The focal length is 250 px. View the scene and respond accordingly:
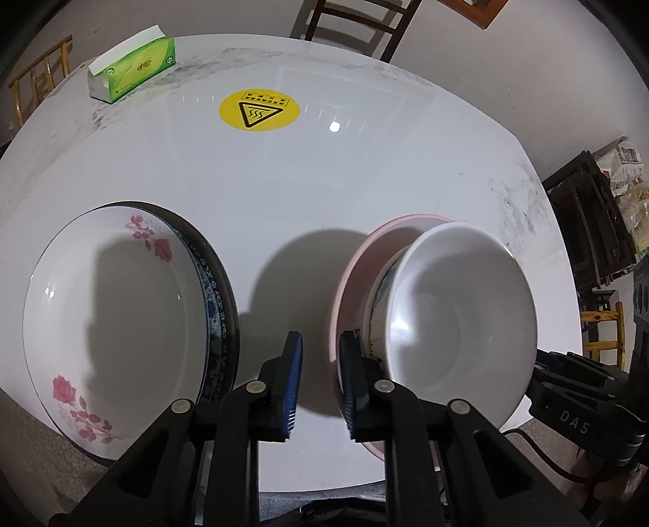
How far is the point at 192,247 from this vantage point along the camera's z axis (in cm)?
14.6

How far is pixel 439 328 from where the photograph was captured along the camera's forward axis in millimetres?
159

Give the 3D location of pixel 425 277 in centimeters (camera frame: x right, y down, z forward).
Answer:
(6.5, 0.2, 15.0)

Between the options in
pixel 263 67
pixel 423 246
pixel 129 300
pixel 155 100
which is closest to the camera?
pixel 423 246

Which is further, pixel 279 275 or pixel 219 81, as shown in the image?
pixel 219 81

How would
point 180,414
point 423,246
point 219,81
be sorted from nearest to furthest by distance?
point 180,414, point 423,246, point 219,81

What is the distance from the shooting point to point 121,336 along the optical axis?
13.4cm

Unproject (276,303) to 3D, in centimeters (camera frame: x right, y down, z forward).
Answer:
(-3.5, 2.1, 18.2)

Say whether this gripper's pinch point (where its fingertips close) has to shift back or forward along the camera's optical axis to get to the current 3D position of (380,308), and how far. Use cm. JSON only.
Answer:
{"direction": "back", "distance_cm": 3.2}

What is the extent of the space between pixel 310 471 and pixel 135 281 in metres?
0.196

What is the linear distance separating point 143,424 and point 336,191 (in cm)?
25.9

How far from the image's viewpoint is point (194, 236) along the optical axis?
0.152 m

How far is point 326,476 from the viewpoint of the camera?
0.490 ft

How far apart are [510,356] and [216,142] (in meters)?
0.313

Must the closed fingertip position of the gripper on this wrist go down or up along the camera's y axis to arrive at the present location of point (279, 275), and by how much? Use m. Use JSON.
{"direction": "up", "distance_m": 0.035}

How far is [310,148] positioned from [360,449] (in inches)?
11.30

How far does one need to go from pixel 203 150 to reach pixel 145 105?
151 mm

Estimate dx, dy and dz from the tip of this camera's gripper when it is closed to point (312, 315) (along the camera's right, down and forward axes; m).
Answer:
(-0.008, -0.004, 0.056)

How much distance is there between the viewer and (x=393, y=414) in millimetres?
64

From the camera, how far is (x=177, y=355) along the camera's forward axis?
143mm

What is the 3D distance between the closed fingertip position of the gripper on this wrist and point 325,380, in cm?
6.1

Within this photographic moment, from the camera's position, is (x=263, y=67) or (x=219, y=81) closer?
(x=219, y=81)

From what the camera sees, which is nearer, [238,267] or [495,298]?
[495,298]

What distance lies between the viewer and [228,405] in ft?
0.221

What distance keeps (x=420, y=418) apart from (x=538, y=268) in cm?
41.6

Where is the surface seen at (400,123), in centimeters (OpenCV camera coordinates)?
(11.3, -22.4, 30.6)

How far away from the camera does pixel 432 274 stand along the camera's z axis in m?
0.148
